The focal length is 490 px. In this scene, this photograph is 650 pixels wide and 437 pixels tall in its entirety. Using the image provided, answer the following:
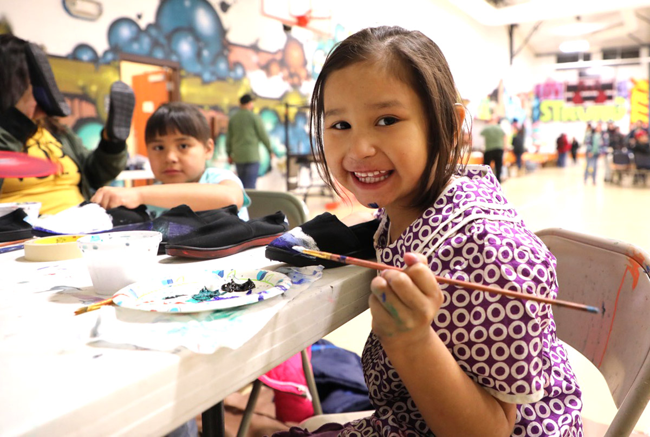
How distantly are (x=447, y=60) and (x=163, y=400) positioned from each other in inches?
30.2

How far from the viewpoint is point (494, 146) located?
9797mm

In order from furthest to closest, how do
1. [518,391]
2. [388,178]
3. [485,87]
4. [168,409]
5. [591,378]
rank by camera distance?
1. [485,87]
2. [591,378]
3. [388,178]
4. [518,391]
5. [168,409]

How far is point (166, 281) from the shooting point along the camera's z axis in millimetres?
734

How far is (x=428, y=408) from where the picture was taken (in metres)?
0.66

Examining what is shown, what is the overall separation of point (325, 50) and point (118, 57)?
3986 mm

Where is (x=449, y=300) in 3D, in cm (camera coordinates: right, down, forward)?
(17, 11, 67)

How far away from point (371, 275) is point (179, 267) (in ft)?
1.17

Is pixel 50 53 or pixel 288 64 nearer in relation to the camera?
pixel 50 53

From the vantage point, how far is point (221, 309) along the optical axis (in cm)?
61

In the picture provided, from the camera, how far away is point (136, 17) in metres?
5.34

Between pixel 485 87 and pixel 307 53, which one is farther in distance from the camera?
pixel 485 87

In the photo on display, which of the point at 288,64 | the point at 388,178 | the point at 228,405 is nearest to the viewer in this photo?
the point at 388,178

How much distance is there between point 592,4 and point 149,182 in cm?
1006

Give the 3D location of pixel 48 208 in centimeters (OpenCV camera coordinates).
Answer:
(-105, -4, 184)

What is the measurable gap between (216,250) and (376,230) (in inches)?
12.9

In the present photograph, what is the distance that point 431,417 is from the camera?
0.67 meters

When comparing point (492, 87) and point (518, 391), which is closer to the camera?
point (518, 391)

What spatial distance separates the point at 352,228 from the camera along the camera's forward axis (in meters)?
1.00

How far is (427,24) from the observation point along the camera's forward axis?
10203 millimetres

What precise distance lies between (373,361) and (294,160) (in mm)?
7306

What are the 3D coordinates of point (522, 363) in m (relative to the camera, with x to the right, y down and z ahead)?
(0.26, 0.19, 0.64)

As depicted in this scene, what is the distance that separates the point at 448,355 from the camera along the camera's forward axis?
627 millimetres
